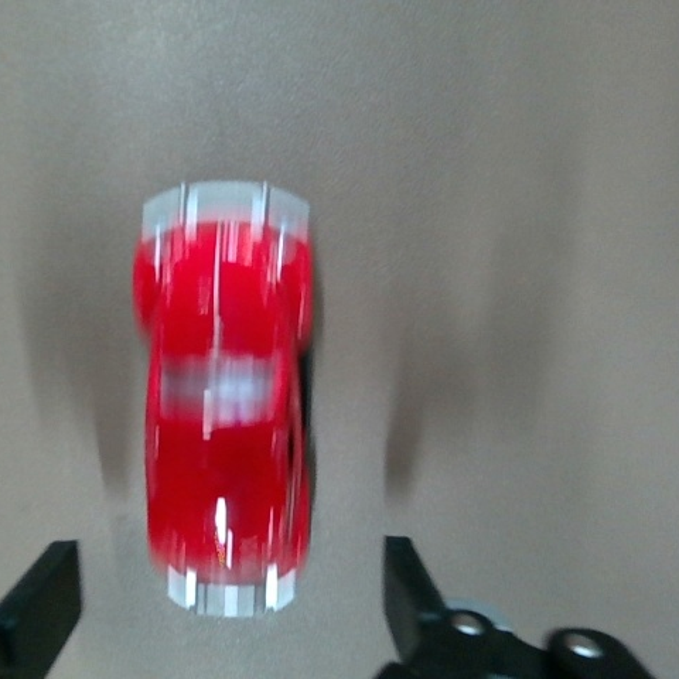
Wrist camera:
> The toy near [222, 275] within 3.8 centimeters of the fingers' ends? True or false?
false
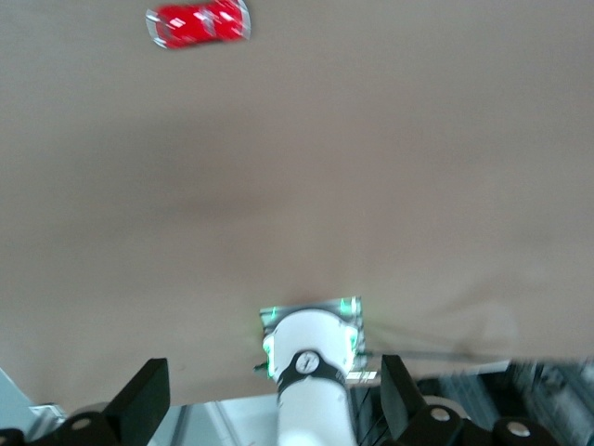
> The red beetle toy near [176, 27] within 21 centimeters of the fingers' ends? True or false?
false
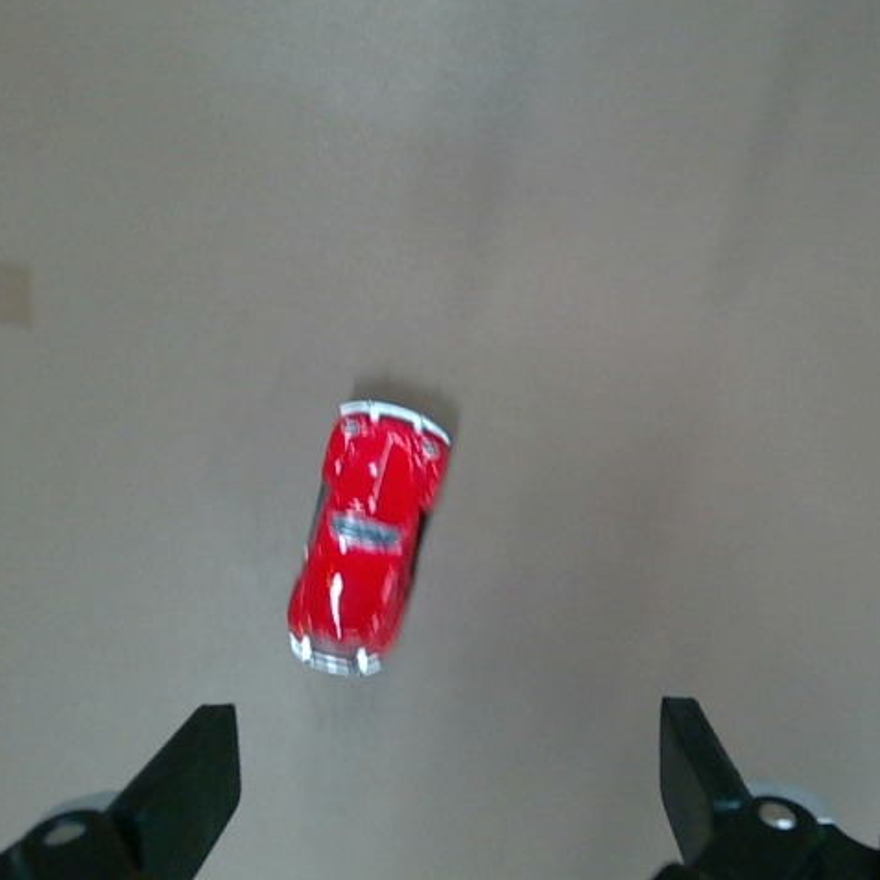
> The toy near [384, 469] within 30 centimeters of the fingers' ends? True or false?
true
